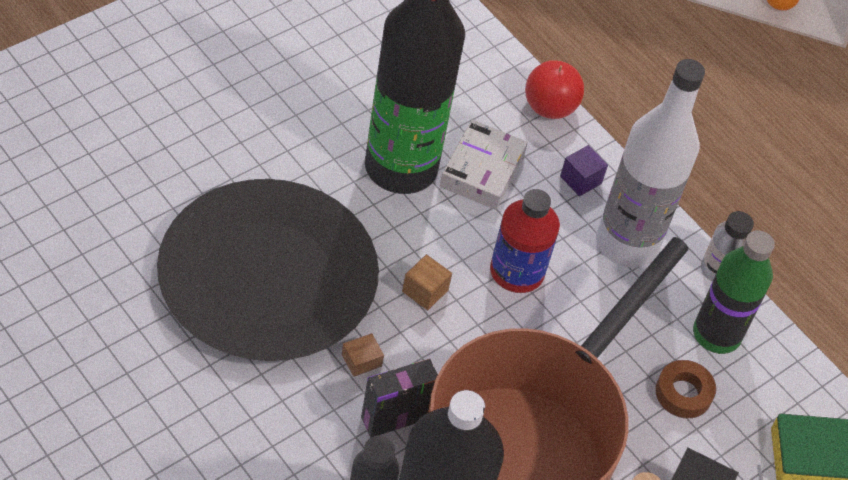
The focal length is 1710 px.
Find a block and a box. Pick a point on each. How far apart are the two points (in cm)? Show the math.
Block: pixel (427, 282), depth ~ 188.1 cm
Box: pixel (398, 397), depth ~ 175.2 cm
Offset across the image ~ 11.8 cm
Depth offset = 188.1 - 175.2 = 12.9 cm
Total distance = sqrt(offset across the image**2 + depth offset**2) = sqrt(11.8**2 + 12.9**2) = 17.5 cm
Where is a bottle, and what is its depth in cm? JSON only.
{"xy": [726, 241], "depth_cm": 192.0}
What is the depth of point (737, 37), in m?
3.06
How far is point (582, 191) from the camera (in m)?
2.02
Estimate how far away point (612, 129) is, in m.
2.90
